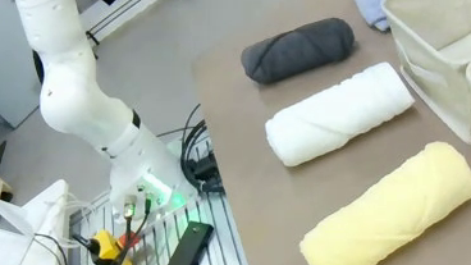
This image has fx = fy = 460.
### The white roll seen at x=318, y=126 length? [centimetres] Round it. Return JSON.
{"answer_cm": 21}

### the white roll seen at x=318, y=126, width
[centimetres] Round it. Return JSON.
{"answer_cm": 8}

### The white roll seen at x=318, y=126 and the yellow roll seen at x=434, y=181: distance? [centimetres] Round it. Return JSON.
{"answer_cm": 21}

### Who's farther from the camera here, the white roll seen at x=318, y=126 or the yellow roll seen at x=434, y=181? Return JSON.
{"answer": "white roll"}

